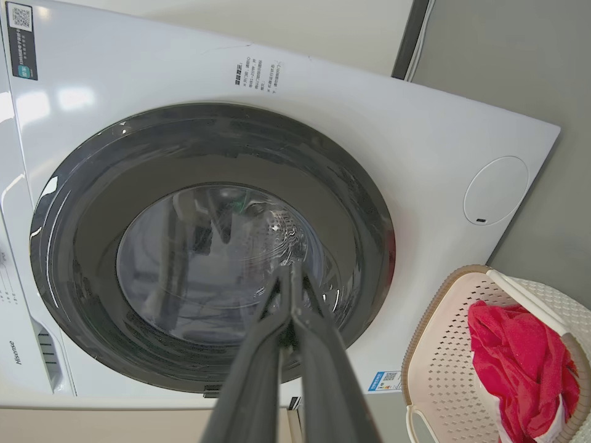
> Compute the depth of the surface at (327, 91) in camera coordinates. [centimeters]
30.5 centimeters
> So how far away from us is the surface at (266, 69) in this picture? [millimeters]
286 millimeters
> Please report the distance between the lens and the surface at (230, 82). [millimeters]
287 millimeters
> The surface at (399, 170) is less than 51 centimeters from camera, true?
yes
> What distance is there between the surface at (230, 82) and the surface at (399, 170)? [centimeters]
21.6 centimeters
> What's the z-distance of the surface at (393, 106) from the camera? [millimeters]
325 millimeters
